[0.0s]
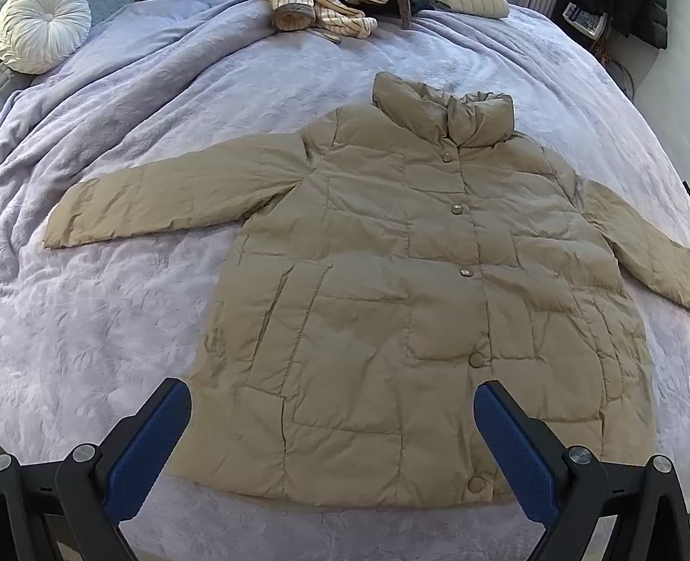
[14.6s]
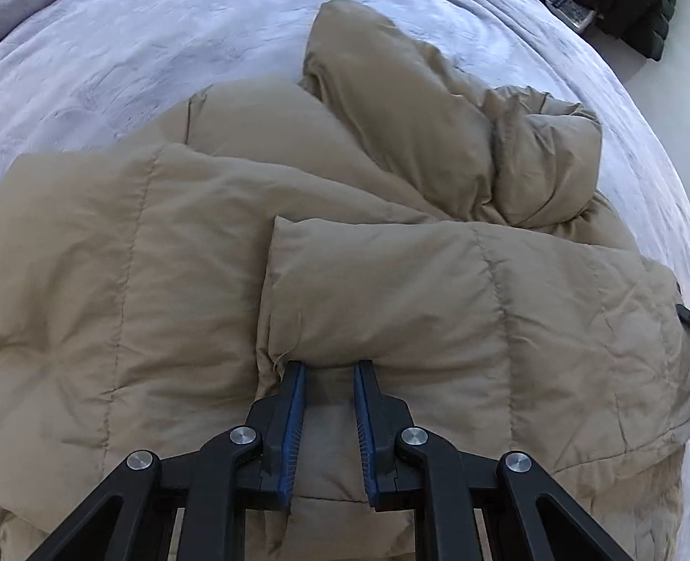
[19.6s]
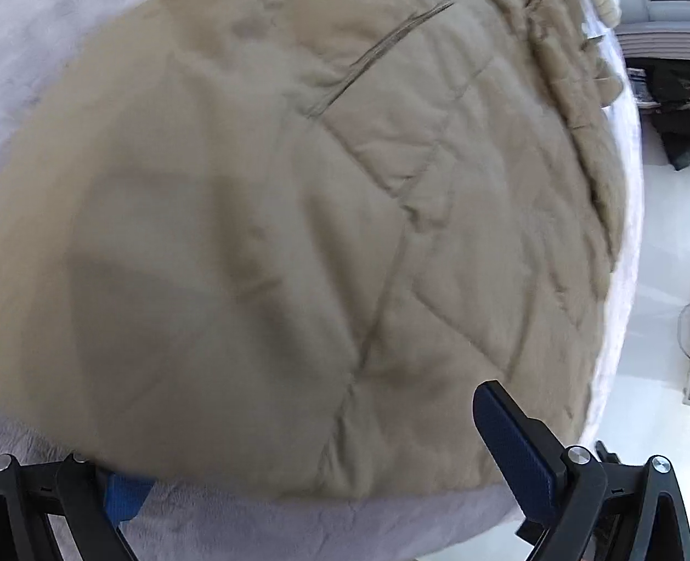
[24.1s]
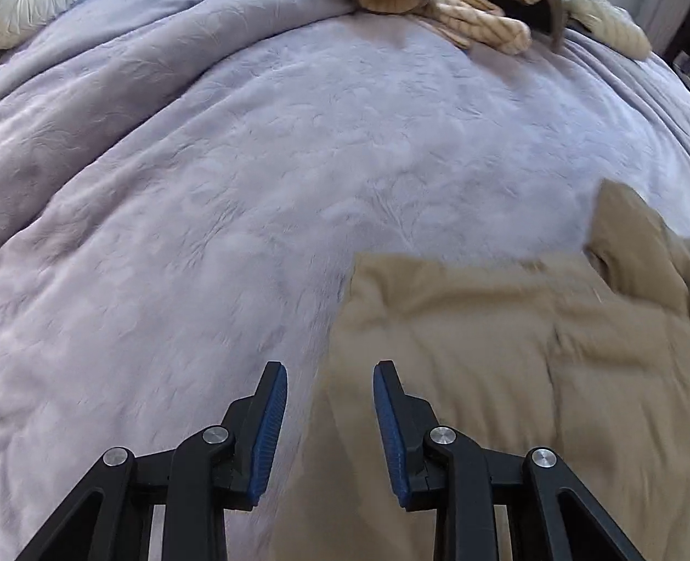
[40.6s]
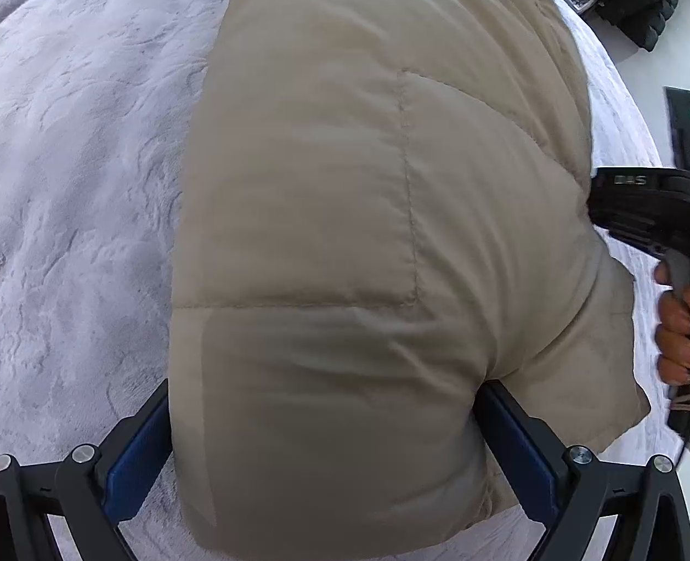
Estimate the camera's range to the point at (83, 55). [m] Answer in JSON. {"estimate_m": 0.258}
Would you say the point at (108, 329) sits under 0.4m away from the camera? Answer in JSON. {"estimate": true}
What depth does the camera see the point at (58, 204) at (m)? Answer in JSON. {"estimate_m": 0.232}
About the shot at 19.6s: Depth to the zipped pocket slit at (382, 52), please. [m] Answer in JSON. {"estimate_m": 0.119}
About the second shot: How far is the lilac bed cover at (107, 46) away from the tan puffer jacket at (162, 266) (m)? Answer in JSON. {"estimate_m": 0.262}
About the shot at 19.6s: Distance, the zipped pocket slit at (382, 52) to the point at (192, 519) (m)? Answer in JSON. {"estimate_m": 0.198}
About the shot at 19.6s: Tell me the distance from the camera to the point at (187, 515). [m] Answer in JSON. {"estimate_m": 0.092}
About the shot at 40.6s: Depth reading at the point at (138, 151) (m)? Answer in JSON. {"estimate_m": 0.269}
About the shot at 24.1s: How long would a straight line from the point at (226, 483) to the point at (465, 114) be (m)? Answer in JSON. {"estimate_m": 0.337}
